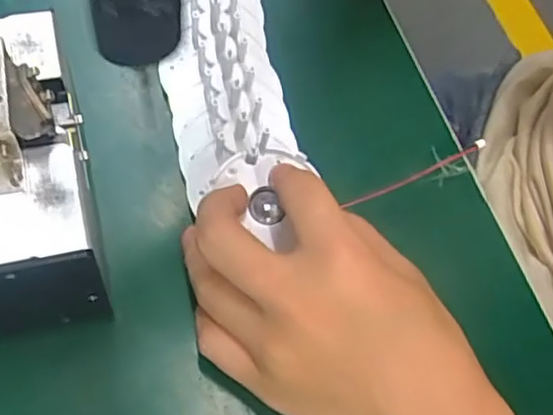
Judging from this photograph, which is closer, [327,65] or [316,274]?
[316,274]

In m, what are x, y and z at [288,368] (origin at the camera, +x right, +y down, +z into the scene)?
(0.005, 0.062, 0.244)

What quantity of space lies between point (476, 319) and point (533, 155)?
15.1 centimetres

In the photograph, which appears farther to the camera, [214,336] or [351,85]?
[351,85]

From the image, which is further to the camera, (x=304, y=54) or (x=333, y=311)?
(x=304, y=54)

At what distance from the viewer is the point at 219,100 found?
1.121 ft

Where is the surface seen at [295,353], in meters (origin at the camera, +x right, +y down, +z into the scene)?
(0.007, 0.056, 0.240)

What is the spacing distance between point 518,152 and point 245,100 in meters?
0.214

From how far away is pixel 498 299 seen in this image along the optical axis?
34.2 centimetres

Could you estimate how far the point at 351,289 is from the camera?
23.7 centimetres

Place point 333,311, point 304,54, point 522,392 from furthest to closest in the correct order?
point 304,54 > point 522,392 > point 333,311

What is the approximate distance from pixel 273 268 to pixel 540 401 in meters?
0.161

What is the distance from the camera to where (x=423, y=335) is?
0.792 feet

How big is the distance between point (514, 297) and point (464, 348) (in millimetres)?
108

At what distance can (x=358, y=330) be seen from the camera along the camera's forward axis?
23.5 centimetres

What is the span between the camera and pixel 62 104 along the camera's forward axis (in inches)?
10.48

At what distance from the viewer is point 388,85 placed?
1.401 feet

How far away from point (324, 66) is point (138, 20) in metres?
0.248

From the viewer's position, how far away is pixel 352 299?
0.774 ft

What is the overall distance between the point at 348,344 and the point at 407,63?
24.8 cm

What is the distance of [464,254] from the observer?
0.355 m

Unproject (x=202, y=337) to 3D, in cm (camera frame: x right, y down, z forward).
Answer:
(-3.3, 5.7, 27.6)

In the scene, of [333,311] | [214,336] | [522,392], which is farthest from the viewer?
[522,392]
